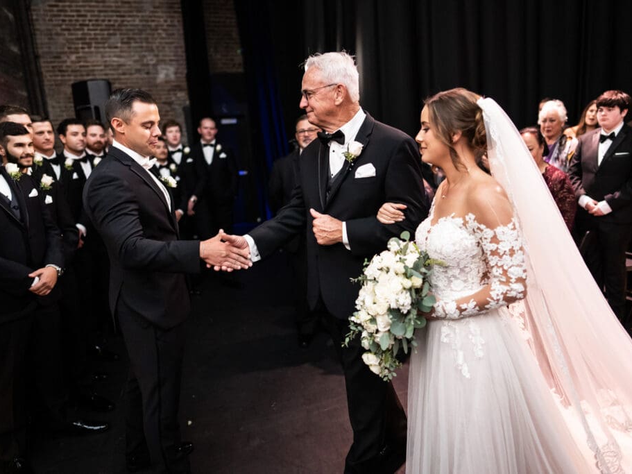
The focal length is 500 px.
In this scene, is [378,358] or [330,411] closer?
[378,358]

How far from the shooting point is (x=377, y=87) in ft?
18.4

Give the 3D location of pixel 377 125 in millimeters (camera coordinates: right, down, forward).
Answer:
(270, -484, 2173)

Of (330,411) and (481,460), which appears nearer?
(481,460)

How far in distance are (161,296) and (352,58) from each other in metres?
1.38

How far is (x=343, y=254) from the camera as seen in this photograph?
218 centimetres

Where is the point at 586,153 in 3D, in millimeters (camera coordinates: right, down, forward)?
(2294, -706, 4174)

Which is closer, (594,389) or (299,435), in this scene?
(594,389)

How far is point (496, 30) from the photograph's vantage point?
18.4 feet

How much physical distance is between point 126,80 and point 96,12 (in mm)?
1198

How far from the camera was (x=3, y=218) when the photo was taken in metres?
2.62

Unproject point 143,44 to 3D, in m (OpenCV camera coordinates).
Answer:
(-3.08, -3.43, 9.03)

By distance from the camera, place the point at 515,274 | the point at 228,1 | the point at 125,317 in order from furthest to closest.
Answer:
the point at 228,1 > the point at 125,317 > the point at 515,274

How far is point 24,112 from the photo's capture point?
3413 mm

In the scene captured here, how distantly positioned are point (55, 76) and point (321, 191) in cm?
827

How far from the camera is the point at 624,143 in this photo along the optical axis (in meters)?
3.95

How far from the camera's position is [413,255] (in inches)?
69.9

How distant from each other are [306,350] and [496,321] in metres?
2.46

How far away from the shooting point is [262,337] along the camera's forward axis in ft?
14.8

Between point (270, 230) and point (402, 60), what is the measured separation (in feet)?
12.4

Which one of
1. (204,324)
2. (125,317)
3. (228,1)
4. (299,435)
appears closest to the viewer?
(125,317)

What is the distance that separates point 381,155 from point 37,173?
271 centimetres

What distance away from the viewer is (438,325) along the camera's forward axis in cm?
194
